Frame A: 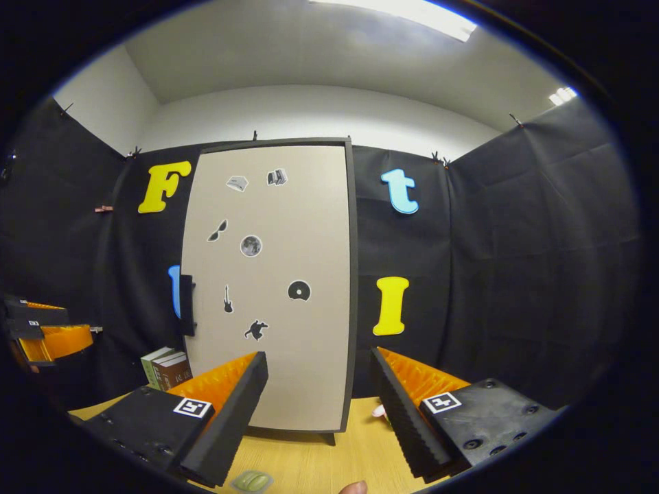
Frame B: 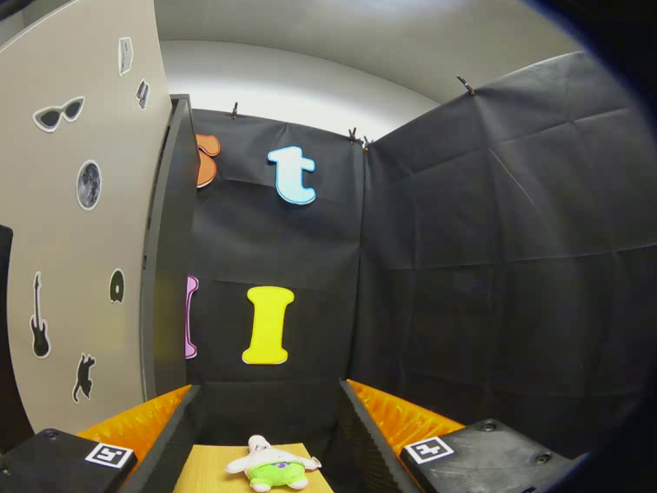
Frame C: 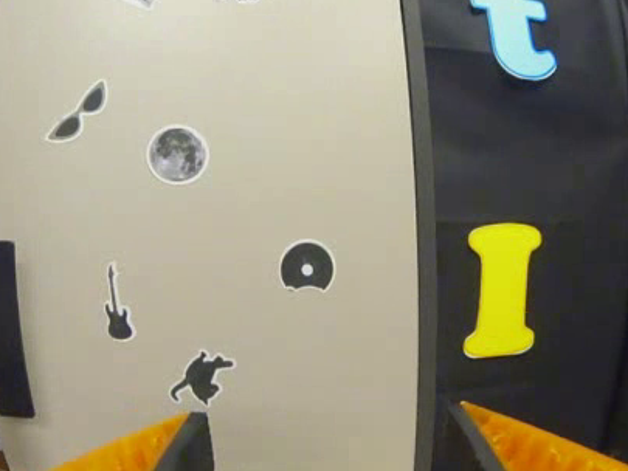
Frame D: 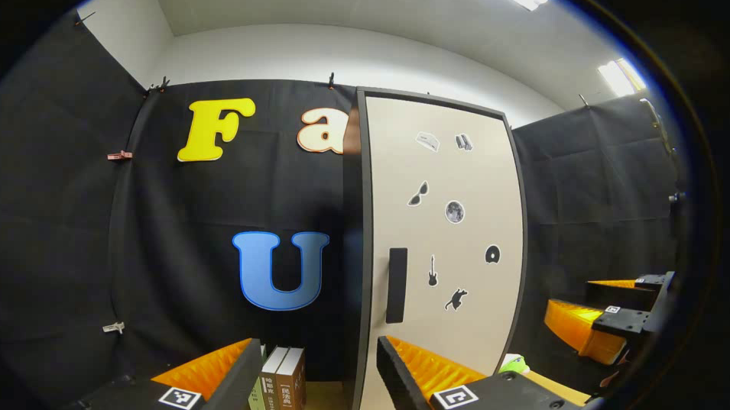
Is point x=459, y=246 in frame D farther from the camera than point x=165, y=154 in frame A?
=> no
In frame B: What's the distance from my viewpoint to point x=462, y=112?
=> 0.75 meters
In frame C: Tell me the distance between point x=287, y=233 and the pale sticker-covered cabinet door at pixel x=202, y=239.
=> 0.07 meters
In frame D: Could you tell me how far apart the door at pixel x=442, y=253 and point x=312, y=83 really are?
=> 0.96 meters
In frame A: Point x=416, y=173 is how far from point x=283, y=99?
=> 0.95 meters
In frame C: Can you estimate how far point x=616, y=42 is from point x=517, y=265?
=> 0.67 meters
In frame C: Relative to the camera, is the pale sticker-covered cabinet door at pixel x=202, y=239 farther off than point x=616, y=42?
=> no
